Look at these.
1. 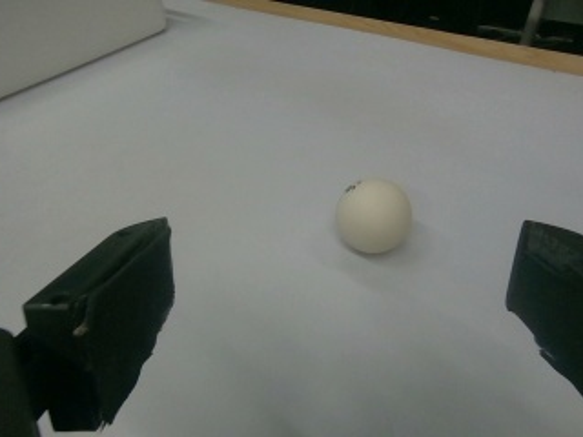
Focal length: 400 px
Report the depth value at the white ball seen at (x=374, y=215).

19.5 centimeters

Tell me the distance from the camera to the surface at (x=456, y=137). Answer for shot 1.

29.5 centimeters

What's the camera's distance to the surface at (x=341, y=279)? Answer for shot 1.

21.1 centimeters

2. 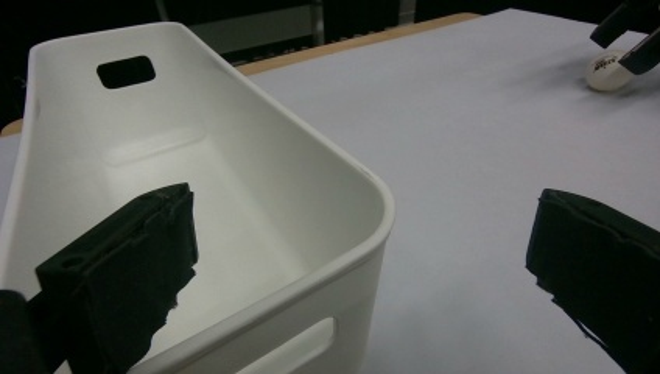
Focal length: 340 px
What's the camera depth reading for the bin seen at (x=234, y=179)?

25.3 centimeters

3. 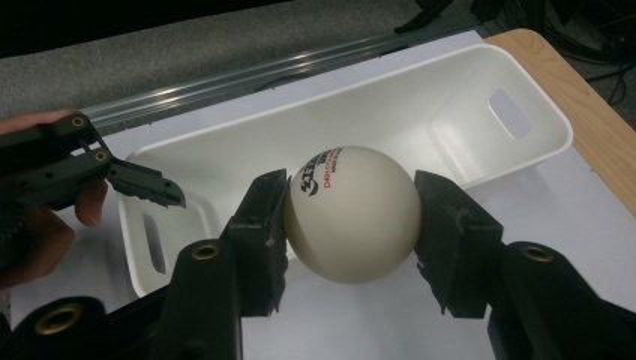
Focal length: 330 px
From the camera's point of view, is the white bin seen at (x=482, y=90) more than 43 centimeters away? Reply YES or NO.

NO

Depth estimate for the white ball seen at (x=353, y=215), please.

7.4 centimeters

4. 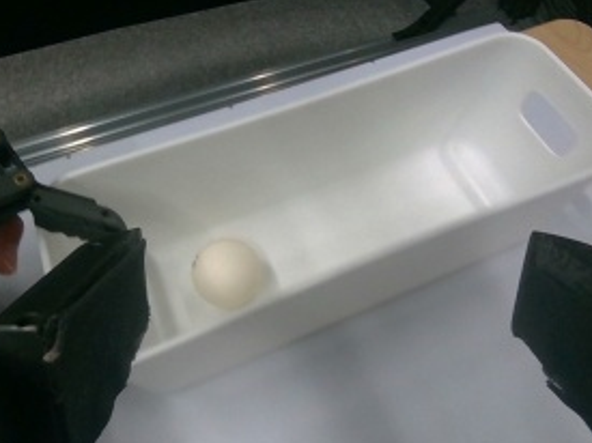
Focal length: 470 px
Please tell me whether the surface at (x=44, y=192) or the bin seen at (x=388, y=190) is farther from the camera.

the bin seen at (x=388, y=190)

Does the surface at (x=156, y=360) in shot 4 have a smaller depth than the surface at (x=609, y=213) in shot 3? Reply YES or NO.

YES

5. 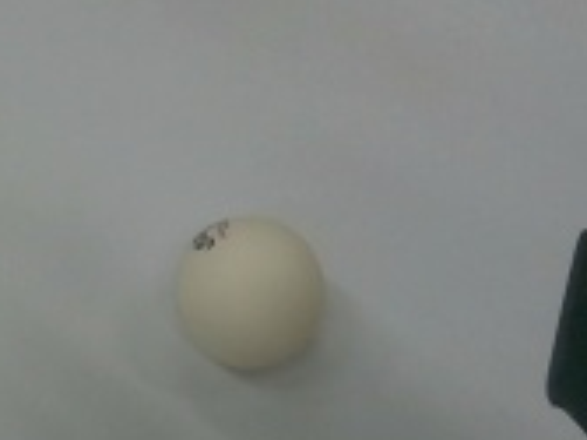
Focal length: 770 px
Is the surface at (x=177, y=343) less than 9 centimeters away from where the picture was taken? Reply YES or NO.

NO

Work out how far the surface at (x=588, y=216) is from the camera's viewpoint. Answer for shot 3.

28.5 centimeters

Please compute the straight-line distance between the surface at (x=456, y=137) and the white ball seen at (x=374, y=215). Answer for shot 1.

14.4 centimeters

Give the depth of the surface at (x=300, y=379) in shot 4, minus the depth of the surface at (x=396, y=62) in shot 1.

-12.7 centimeters

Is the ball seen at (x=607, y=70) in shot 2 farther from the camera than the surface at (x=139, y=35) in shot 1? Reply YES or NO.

NO

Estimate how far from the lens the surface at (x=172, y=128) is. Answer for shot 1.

33.0 centimeters

